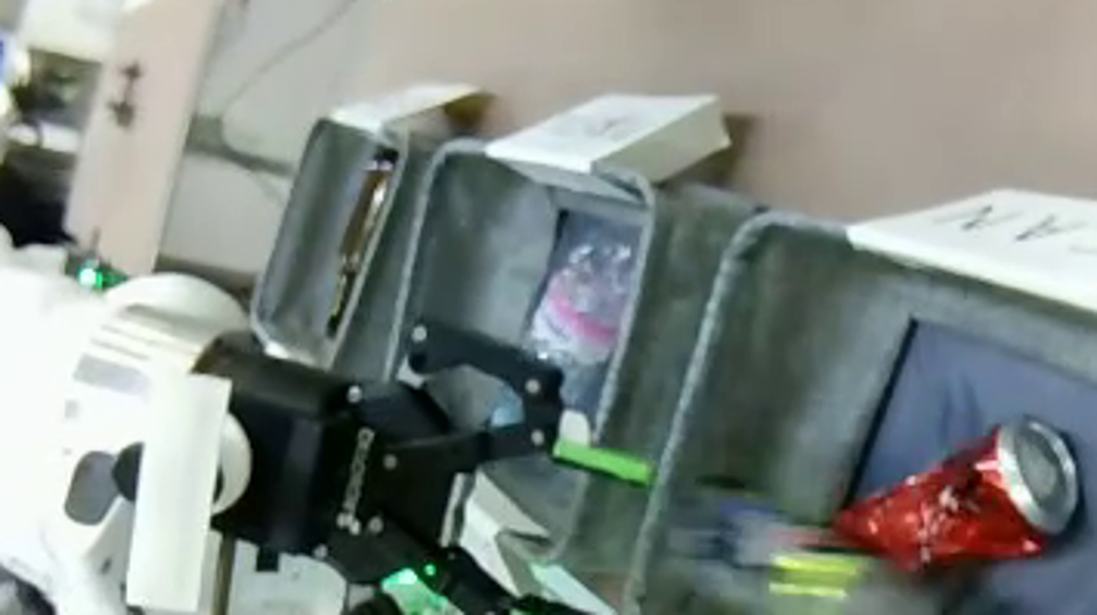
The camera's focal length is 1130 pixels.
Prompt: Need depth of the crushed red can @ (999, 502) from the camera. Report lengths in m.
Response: The depth is 0.445 meters.

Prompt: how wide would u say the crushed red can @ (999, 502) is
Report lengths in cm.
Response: Probably around 4.5 centimeters.

